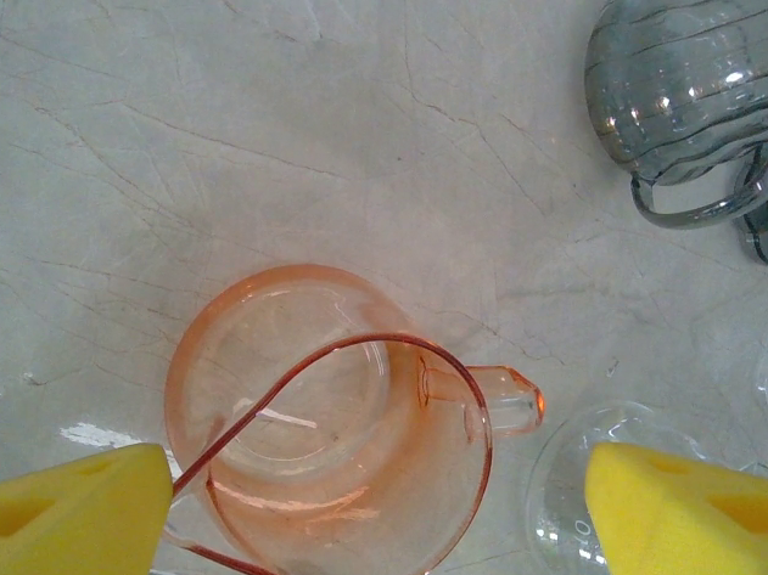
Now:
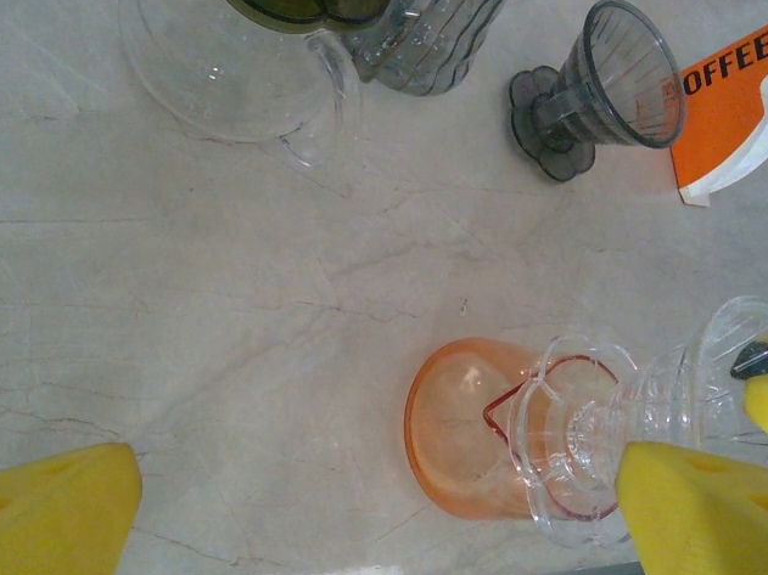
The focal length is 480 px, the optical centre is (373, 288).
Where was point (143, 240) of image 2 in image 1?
[336, 199]
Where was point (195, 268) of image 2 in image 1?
[376, 245]
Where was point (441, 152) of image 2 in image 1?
[656, 192]
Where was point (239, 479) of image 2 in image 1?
[345, 472]
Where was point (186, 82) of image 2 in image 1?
[433, 34]
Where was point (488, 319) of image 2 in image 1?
[631, 388]
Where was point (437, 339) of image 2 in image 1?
[574, 393]
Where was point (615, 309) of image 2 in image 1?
[759, 418]
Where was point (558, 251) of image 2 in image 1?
[728, 337]
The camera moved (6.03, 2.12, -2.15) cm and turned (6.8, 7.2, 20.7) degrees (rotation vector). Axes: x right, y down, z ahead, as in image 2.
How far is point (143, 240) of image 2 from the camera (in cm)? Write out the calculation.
Match in image 1: (336, 199)
Lens distortion: small
Without the rotation = (336, 199) rotated by (-6.8, -7.2, -20.7) degrees = (257, 284)
Disparity in x = 257 - 143 = 114 px
Pixels from centre = 257 - 373 = -116 px
Depth = (focal length * move right - pixels from centre * move ahead) / disparity = (480 * 6.03 - (-116) * (-2.15)) / 114 = (2894.4 - 249.4) / 114 = 2645 / 114 = 23.2 cm
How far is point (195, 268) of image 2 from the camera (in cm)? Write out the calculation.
Match in image 1: (376, 245)
Lens distortion: small
Without the rotation = (376, 245) rotated by (-6.8, -7.2, -20.7) degrees = (311, 313)
Disparity in x = 311 - 195 = 116 px
Pixels from centre = 311 - 373 = -62 px
Depth = (focal length * move right - pixels from centre * move ahead) / disparity = (480 * 6.03 - (-62) * (-2.15)) / 116 = (2894.4 - 133.3) / 116 = 2761.1 / 116 = 23.8 cm
